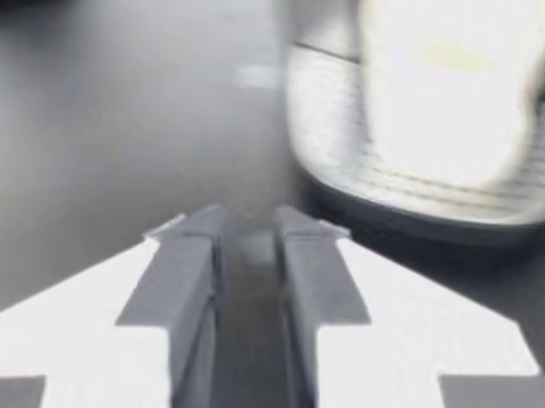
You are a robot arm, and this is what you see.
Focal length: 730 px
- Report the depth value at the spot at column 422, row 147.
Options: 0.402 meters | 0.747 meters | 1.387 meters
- 0.402 meters
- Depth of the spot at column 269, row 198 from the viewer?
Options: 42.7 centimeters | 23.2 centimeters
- 42.7 centimeters
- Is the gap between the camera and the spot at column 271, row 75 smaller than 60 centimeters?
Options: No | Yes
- Yes
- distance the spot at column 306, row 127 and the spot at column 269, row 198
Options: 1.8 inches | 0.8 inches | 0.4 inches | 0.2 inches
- 1.8 inches
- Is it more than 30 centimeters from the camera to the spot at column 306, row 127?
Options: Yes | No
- Yes
